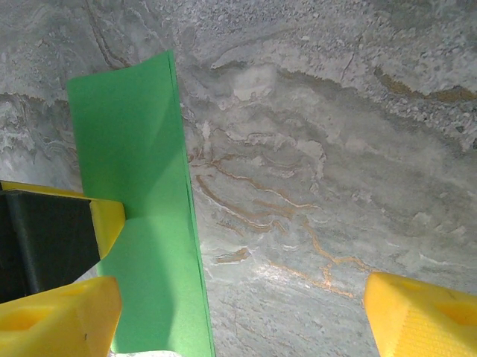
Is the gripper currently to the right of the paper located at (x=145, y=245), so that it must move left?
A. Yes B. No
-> A
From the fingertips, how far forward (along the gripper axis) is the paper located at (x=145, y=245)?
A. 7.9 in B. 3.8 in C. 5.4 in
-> B
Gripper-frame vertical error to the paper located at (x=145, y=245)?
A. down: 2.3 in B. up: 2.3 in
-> A
